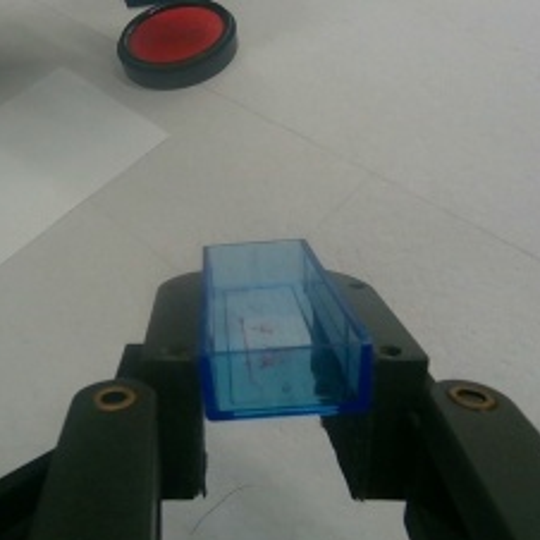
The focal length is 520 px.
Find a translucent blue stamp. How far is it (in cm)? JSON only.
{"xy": [287, 347], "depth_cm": 7.5}
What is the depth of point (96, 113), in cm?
28.5
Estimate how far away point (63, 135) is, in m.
0.281
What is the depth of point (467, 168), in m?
0.222
